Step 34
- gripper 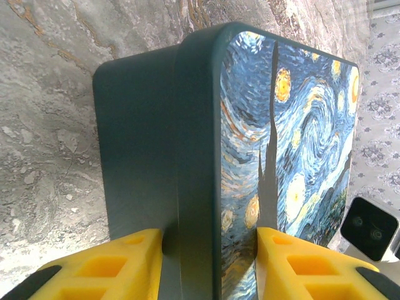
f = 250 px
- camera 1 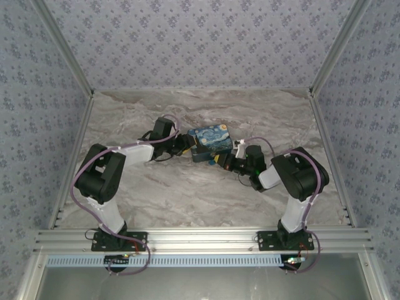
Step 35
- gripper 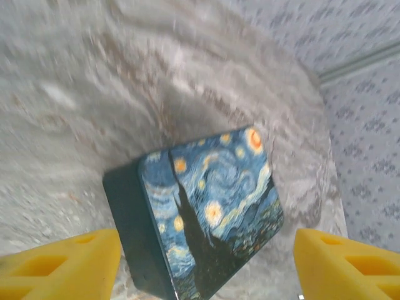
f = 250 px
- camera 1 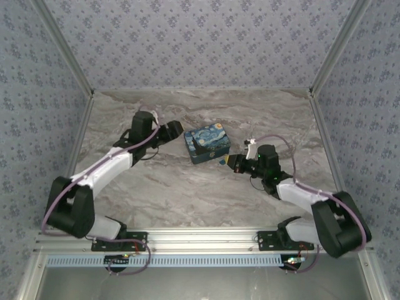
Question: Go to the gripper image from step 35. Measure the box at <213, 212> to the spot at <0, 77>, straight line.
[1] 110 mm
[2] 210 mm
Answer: 2

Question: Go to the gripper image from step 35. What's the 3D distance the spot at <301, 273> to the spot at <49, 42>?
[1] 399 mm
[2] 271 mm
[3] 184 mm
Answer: 2

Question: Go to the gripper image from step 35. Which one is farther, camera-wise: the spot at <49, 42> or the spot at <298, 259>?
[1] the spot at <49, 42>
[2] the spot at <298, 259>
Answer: 1

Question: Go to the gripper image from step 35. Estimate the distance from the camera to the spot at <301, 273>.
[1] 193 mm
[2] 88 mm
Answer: 2

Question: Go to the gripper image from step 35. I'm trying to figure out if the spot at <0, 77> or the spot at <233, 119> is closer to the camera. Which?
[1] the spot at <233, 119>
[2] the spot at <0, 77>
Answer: 2

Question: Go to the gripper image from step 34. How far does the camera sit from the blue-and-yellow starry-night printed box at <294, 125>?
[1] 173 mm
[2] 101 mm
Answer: 2

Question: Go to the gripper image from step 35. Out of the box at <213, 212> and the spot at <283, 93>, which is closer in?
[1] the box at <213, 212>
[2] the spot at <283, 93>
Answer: 1

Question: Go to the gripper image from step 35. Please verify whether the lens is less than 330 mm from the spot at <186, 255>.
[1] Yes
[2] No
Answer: 1

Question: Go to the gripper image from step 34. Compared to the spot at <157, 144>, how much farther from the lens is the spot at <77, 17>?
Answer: 22 mm.

